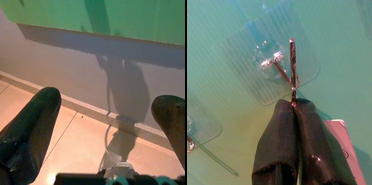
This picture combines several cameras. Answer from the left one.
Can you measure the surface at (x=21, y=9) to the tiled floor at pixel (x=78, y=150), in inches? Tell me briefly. ~22.5 inches
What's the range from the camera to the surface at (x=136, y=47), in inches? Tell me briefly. It's roughly 12.2 inches from the lens.
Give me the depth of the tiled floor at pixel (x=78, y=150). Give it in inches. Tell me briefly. Depth: 27.4 inches.
